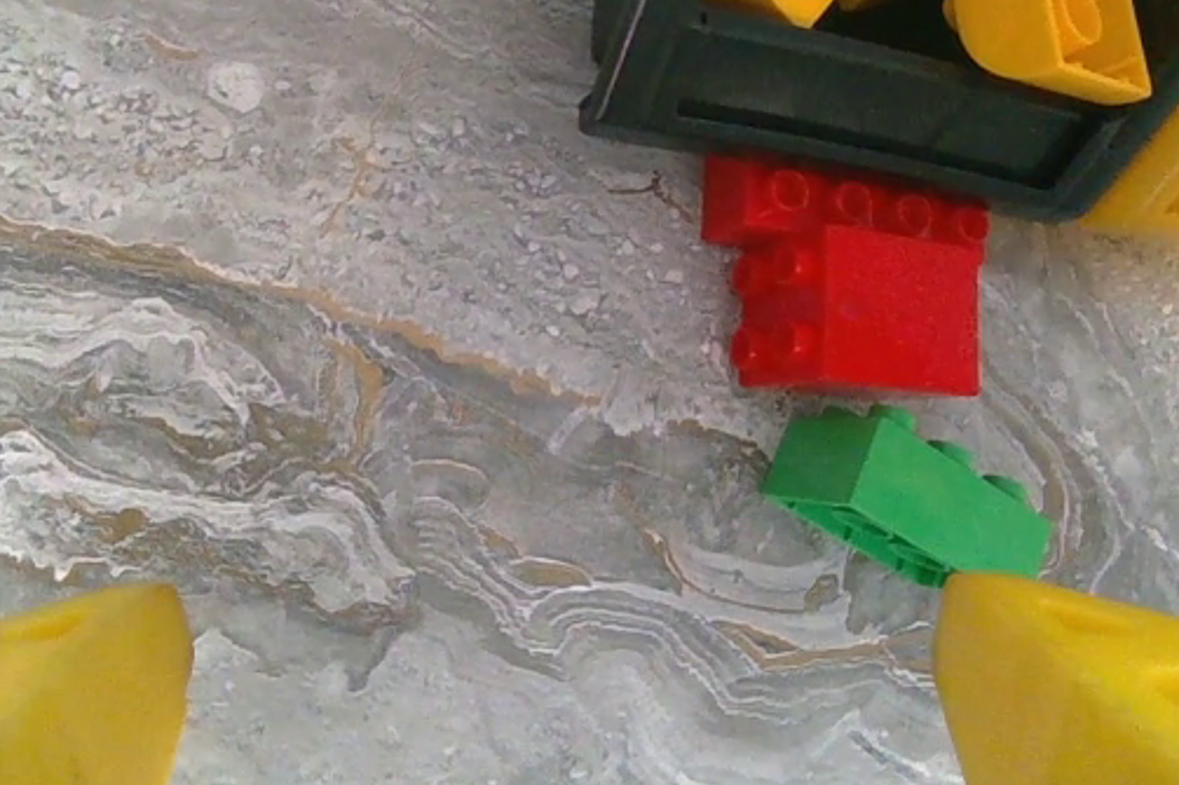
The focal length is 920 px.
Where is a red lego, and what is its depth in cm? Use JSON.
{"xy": [849, 280], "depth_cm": 18.3}
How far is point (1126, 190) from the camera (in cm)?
19.9
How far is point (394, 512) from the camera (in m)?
0.178
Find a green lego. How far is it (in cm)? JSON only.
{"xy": [903, 495], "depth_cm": 17.9}
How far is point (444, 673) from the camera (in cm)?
17.6
